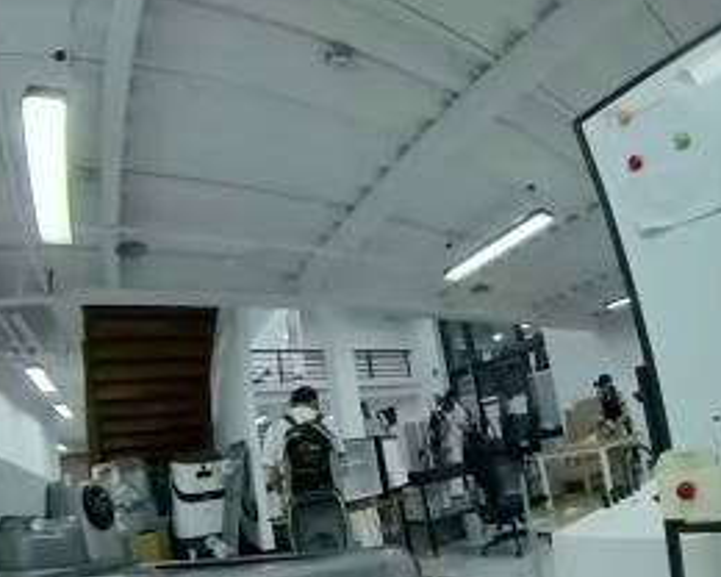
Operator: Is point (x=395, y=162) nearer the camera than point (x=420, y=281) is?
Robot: Yes.
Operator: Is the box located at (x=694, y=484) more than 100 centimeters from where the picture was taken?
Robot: No.
